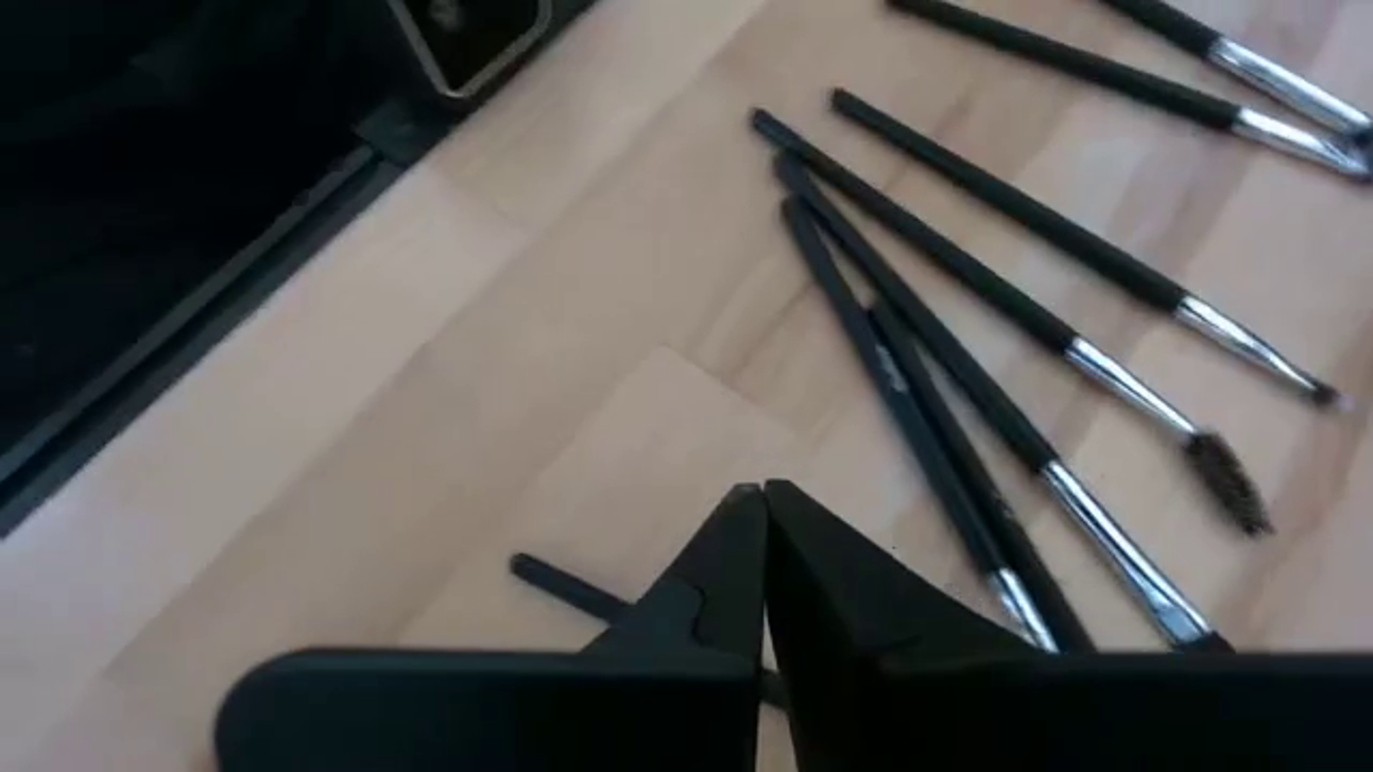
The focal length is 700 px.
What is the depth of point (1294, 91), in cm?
18.5
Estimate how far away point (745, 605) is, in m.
0.07
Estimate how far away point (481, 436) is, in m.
0.17
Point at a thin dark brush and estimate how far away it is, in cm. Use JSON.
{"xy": [1213, 459], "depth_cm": 14.9}
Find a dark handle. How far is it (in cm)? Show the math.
Location: (1155, 290)
Opposite edges: (832, 96), (1178, 303)
Size in pixels = √((1178 - 832)² + (303 - 96)²) = 403 px
Physical size ≈ 10.3 cm
Depth = focal length × physical size / size in pixels = 700 × 10.3 / 403 = 17.9 cm
